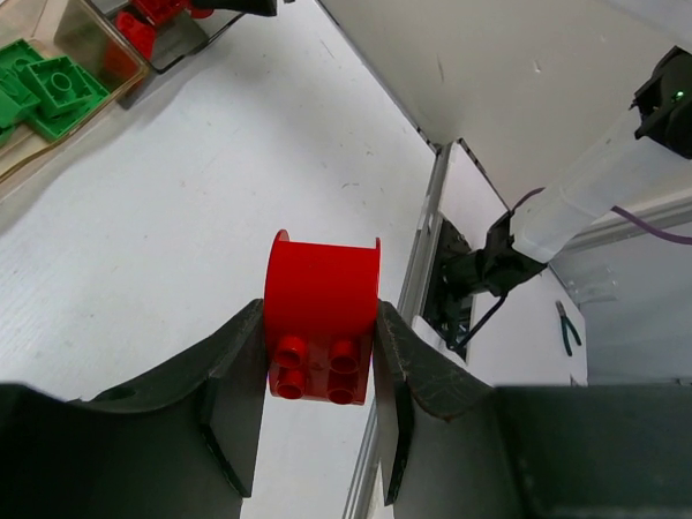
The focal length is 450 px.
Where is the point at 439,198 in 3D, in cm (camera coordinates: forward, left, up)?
(74.0, -15.3, 9.8)

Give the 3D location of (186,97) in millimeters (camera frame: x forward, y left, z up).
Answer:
(433, 155, 157)

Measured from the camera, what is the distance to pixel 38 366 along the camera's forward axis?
0.288 metres

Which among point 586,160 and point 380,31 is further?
point 380,31

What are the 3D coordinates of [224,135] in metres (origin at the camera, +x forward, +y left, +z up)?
(0.454, 0.123, 0.125)

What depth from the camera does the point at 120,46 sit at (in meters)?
0.329

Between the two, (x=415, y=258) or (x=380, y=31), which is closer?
(x=415, y=258)

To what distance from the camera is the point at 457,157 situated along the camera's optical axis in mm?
836

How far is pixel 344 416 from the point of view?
0.468 m

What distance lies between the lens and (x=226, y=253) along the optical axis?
0.418 m

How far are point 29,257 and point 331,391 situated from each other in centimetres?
26.8

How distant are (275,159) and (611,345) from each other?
1.201m

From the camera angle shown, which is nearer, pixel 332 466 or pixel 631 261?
pixel 332 466

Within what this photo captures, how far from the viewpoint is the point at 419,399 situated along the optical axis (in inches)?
2.68

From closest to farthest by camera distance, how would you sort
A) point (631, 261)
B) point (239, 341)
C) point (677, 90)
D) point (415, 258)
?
1. point (239, 341)
2. point (677, 90)
3. point (415, 258)
4. point (631, 261)

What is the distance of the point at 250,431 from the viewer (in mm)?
113

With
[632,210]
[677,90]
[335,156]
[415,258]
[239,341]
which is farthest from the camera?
[632,210]

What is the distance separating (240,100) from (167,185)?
14.5 cm

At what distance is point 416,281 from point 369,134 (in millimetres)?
221

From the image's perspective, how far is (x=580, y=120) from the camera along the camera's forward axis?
0.763 metres

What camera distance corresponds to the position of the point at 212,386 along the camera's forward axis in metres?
0.081

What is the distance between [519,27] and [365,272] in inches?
27.78

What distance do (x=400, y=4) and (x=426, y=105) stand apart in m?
0.179
